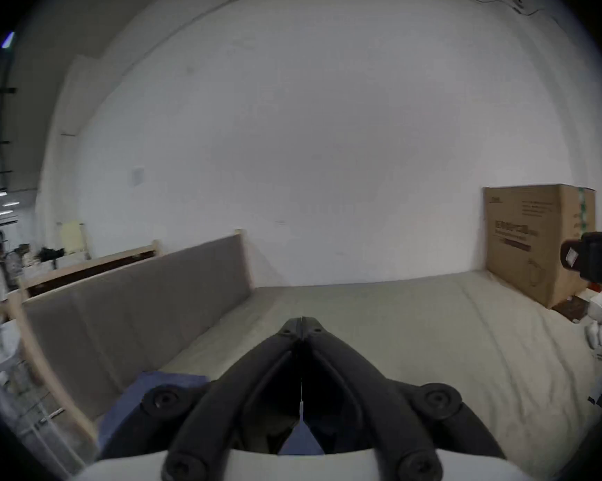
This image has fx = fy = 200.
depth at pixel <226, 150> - 1.123 metres
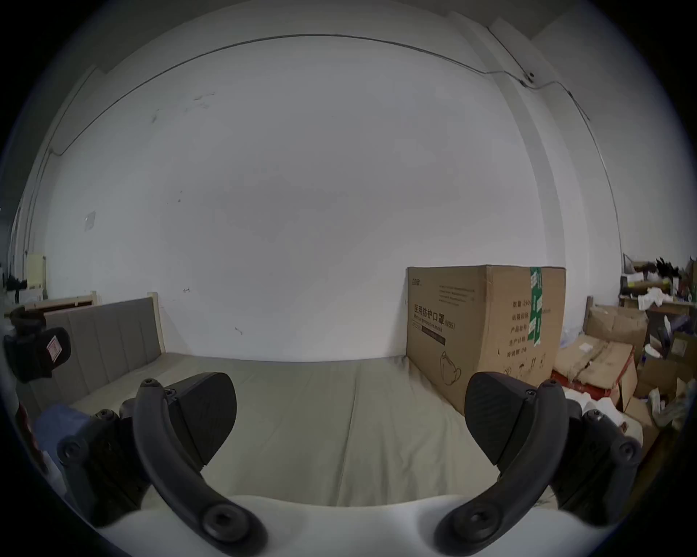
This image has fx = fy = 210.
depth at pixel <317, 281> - 1.041 metres
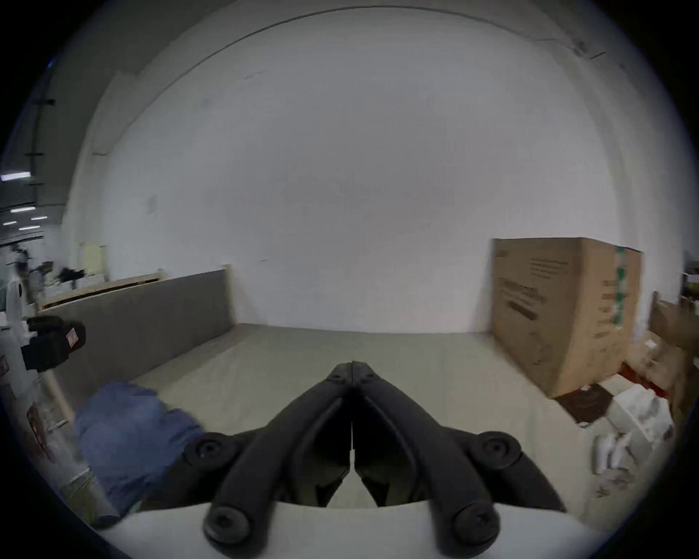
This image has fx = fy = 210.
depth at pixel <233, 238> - 1.127 metres
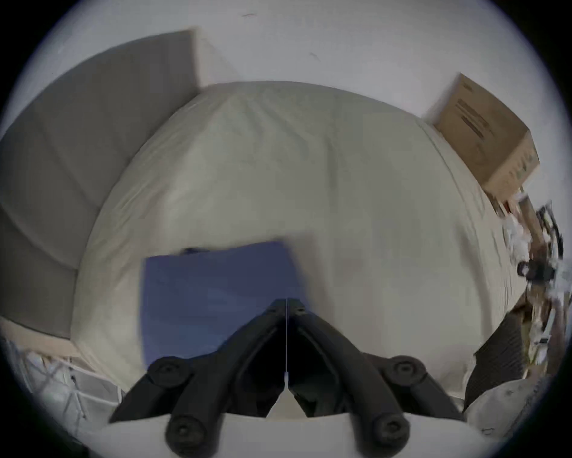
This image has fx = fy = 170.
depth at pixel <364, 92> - 0.702 metres
